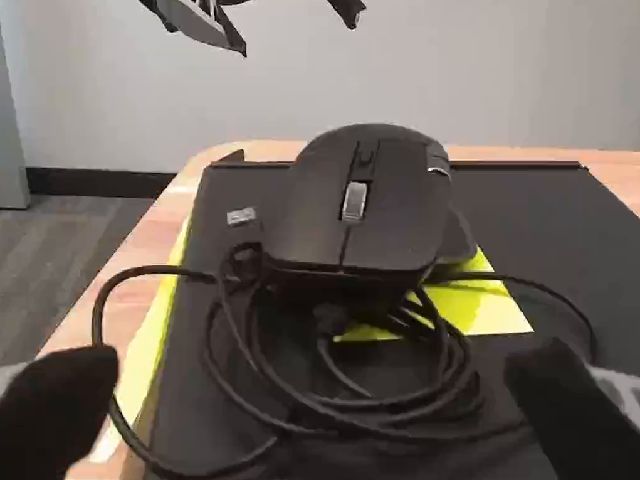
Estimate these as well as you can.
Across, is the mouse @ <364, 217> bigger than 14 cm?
No
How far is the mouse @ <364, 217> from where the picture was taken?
19.2 cm
